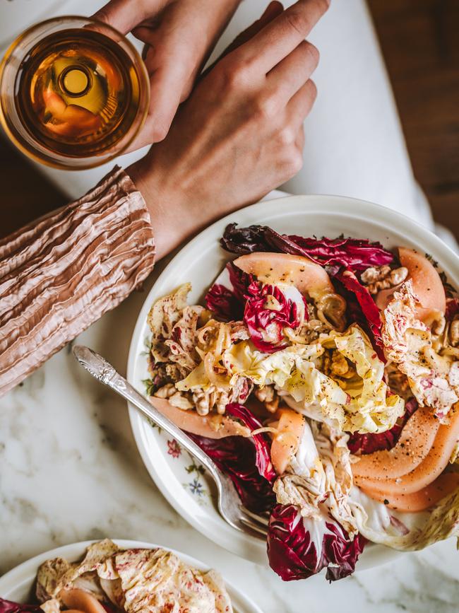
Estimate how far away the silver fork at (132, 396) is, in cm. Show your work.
Endpoints: (86, 347), (264, 541)
Physical span ≈ 17.3 cm
Span in the image = √((264 - 86)² + (541 - 347)²) = 263 px
Focal length ≈ 1070 px
Depth = focal length · physical span / span in the image = 1070 · 17.3 / 263 = 70.4 cm
